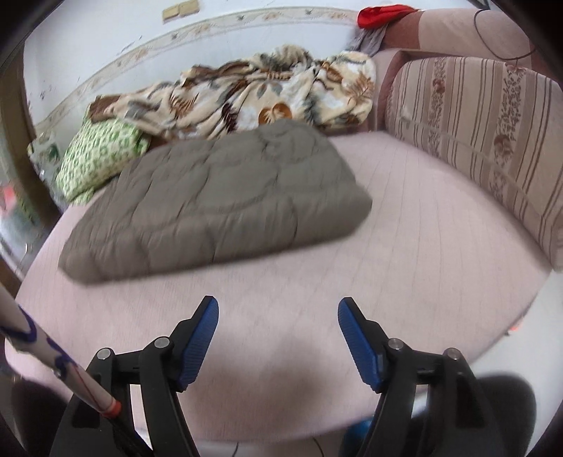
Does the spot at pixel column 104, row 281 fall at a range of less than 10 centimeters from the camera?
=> no
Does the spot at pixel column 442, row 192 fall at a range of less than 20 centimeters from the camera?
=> no
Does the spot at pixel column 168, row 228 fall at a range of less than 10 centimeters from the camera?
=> no
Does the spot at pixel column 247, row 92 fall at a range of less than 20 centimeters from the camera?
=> no
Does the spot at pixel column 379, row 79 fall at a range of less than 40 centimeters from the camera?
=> no
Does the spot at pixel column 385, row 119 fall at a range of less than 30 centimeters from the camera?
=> no
